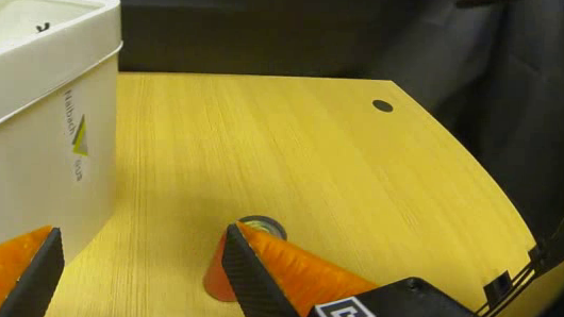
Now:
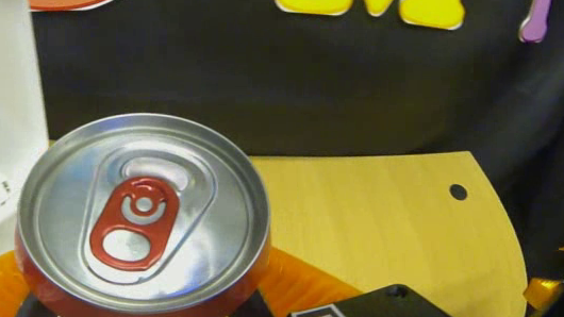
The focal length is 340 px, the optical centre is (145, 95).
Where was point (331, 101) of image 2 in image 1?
[232, 6]
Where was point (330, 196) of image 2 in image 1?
[248, 96]
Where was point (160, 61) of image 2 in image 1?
out of view
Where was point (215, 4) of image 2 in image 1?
out of view
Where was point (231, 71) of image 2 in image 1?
out of view
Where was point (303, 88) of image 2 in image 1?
out of view
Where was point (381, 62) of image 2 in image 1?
out of view
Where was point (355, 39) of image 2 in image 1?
out of view
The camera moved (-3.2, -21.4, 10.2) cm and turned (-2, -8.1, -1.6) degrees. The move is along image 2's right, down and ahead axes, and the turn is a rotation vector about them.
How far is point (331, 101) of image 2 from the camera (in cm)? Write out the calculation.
Same point in image 1: (232, 6)
Lens distortion: too large to triangulate
Estimated depth ≈ 46.1 cm
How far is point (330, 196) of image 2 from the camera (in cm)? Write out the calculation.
Same point in image 1: (248, 96)
Lens distortion: too large to triangulate
Estimated depth ≈ 51.2 cm
